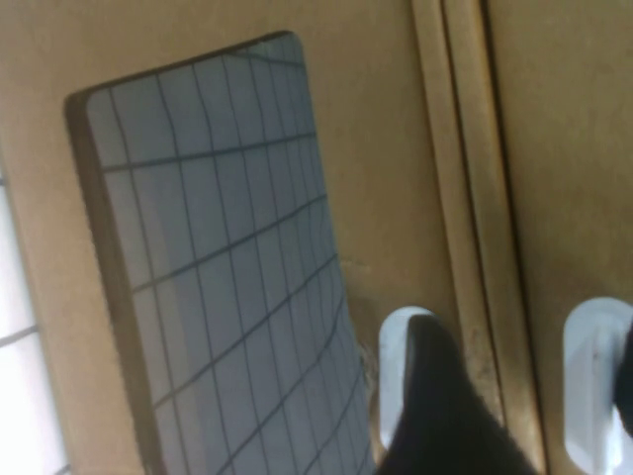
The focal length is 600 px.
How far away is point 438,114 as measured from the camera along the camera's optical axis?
133 millimetres

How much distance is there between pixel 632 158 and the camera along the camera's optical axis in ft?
0.40

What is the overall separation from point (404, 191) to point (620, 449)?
72mm

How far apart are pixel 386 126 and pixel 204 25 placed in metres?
0.06

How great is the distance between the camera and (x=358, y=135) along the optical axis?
14.2 cm

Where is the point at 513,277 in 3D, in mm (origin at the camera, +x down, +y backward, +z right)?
(7, -133, 45)

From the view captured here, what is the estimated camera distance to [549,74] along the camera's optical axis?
0.415 ft

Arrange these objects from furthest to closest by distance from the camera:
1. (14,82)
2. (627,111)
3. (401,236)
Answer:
1. (14,82)
2. (401,236)
3. (627,111)

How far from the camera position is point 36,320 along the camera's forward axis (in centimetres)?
20.4

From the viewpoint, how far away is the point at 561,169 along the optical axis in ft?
0.42

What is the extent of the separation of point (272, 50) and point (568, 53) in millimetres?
70

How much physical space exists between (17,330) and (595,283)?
0.565ft

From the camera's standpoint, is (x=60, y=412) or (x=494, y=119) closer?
(x=494, y=119)

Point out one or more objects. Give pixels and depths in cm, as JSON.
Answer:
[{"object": "white cut-out", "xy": [395, 345], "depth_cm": 14.4}]

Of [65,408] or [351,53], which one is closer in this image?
[351,53]

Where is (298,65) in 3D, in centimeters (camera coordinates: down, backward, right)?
(-4.5, -14.9, -0.3)

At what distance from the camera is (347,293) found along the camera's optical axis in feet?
0.49

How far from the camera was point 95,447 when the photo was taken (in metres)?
0.19
